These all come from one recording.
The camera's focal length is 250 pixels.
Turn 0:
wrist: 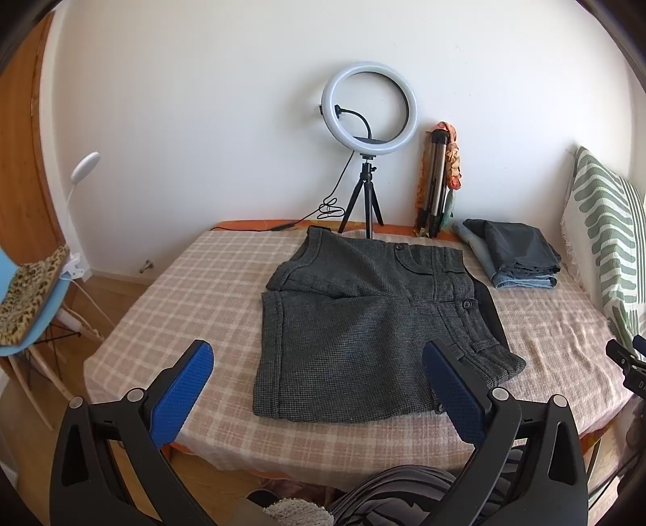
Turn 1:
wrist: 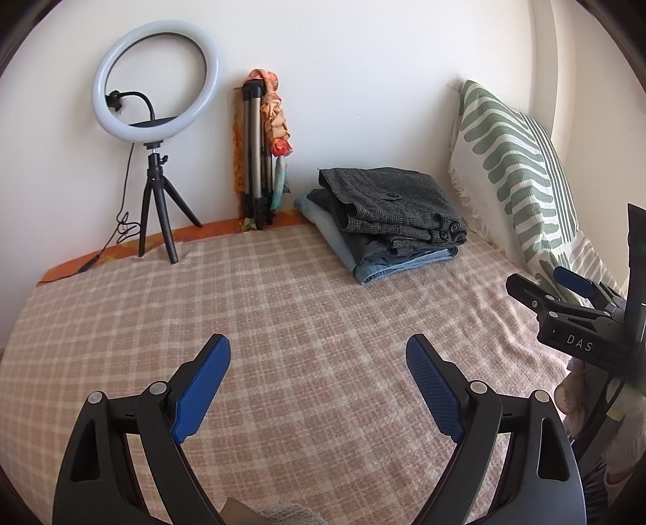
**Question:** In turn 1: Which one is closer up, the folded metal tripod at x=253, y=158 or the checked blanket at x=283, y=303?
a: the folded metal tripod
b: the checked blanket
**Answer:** b: the checked blanket

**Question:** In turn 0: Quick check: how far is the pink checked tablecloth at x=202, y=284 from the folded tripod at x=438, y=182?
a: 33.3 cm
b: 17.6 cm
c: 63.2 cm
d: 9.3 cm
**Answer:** c: 63.2 cm

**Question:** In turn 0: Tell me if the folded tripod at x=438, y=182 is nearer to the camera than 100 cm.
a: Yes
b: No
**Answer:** a: Yes

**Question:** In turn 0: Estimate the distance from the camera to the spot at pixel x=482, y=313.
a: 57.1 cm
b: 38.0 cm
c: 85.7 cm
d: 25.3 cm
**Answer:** b: 38.0 cm

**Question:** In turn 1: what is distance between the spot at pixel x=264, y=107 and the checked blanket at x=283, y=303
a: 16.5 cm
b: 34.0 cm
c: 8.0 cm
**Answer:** b: 34.0 cm

